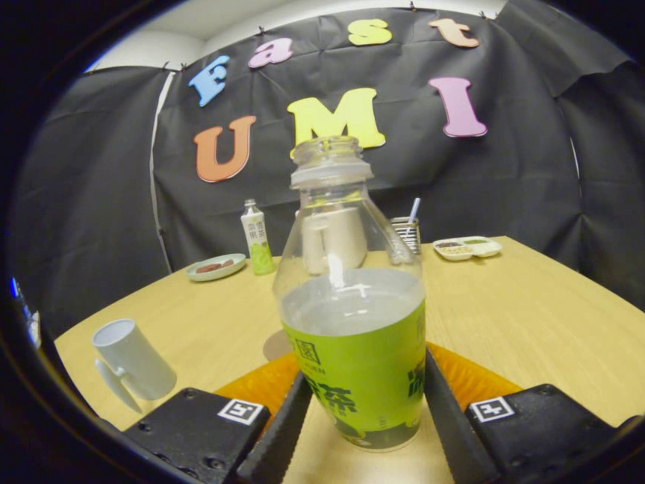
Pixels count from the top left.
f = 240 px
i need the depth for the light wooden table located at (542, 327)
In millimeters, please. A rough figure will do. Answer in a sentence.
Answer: Its depth is about 166 millimetres.
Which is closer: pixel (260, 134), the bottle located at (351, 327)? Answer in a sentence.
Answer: It looks like the bottle located at (351, 327) is nearer.
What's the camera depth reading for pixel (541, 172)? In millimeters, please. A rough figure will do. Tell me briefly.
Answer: 502 millimetres or so.
